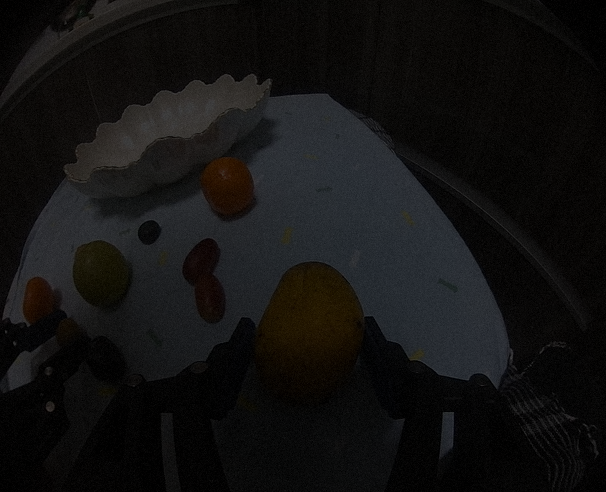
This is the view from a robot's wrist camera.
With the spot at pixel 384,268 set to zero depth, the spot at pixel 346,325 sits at -2.0 inches.
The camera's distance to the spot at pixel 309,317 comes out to 3.6 inches.
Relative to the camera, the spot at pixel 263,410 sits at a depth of 3.8 inches.
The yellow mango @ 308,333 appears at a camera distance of 3.5 inches.
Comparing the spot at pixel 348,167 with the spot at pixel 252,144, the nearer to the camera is the spot at pixel 348,167.
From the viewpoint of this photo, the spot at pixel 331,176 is 7.9 inches away.
